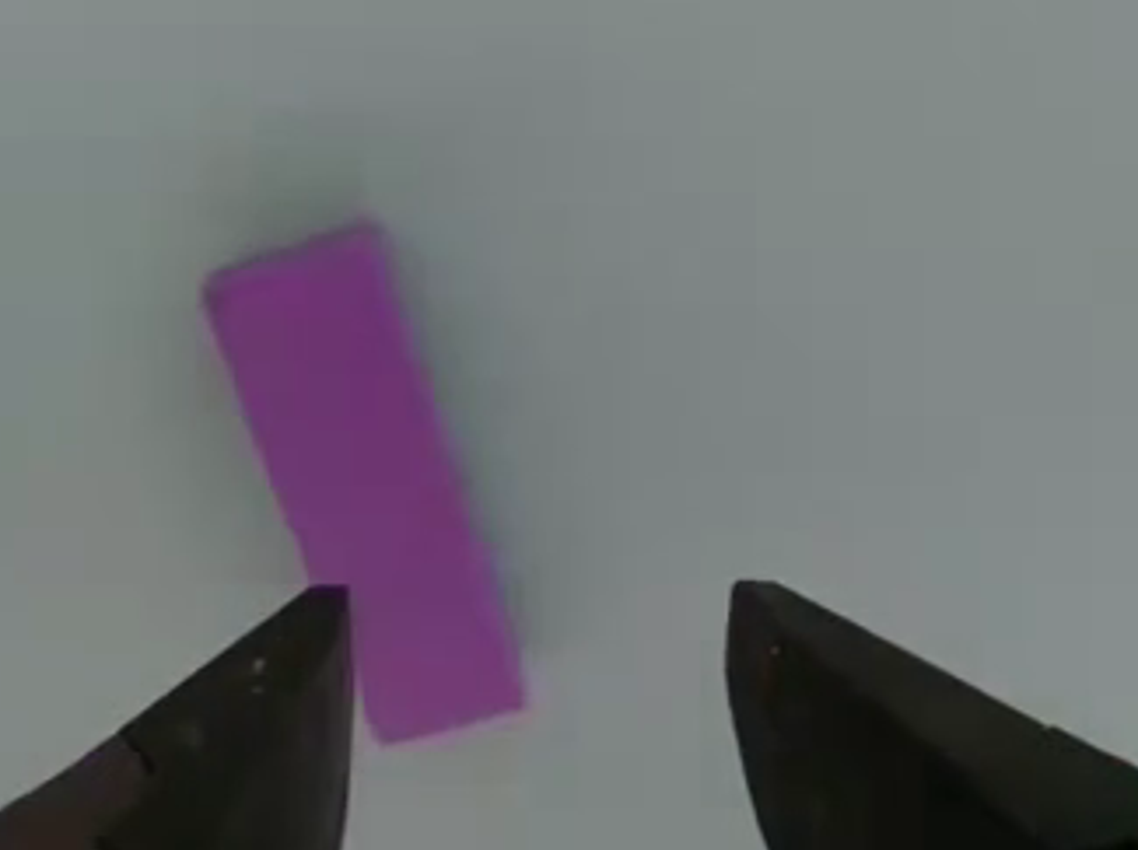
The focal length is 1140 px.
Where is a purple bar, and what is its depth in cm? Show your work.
Position in the image: (362, 484)
Endpoints: (286, 249), (448, 729)
Span in pixels = √((448 − 286)² + (729 − 249)²) = 507 px
Physical span ≈ 7.3 cm
Distance = focal length × physical span ÷ span in pixels = 1140 × 7.3 ÷ 507 = 16.4 cm
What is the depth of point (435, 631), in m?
0.16
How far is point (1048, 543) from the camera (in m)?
0.18
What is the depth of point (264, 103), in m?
0.15
